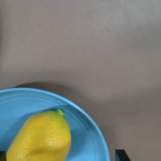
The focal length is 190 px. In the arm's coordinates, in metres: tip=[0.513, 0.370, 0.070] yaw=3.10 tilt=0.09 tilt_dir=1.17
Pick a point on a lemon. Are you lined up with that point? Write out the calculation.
Lemon: pixel (39, 149)
Where the gripper would land: (63, 140)
Offset right in the image ≈ -0.022 m
Offset up in the image ≈ -0.004 m
Image right, in the arm's axes = (cos(yaw), sin(yaw)) = (cos(3.10), sin(3.10)) = (-0.999, 0.042)
Image up, in the arm's axes = (-sin(yaw), cos(yaw)) = (-0.042, -0.999)
Move = offset right × image right + offset up × image up = -0.022 × (-0.999, 0.042) + (-0.004) × (-0.042, -0.999) = (0.022, 0.003) m
New position = tip + move = (0.513, 0.370) + (0.022, 0.003) = (0.535, 0.373) m
Length of the move = √(0.022² + 0.003²) = 0.022 m
Lined up (within 0.02 m)? 0.022 ≥ 0.02, so no
